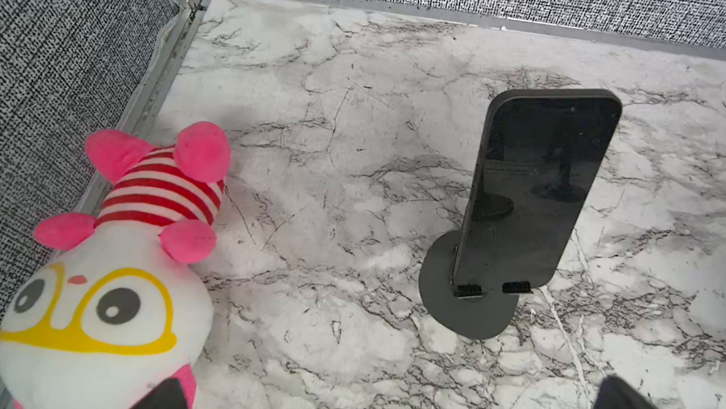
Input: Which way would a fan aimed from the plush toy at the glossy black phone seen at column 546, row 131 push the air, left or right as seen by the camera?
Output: right
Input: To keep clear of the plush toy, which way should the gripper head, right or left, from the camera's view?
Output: right
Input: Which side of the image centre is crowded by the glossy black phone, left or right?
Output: right
